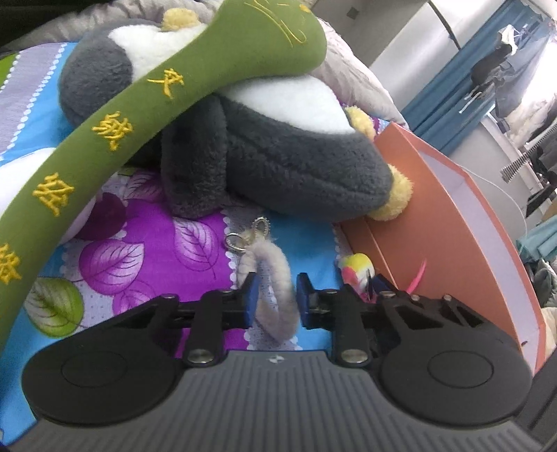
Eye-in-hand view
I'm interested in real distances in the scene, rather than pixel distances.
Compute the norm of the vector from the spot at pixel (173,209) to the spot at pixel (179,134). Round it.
Close to 6cm.
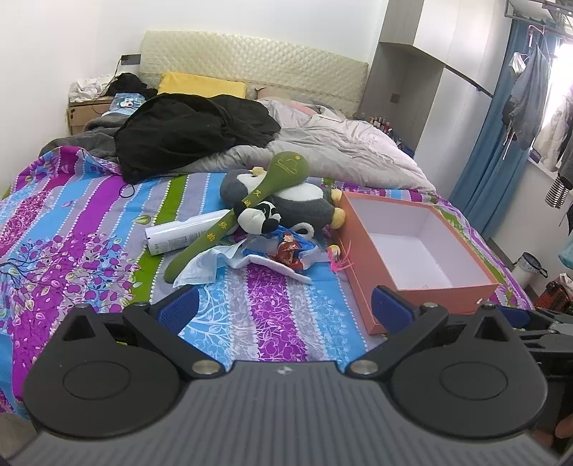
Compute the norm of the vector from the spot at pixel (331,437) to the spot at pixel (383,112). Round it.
Close to 254cm.
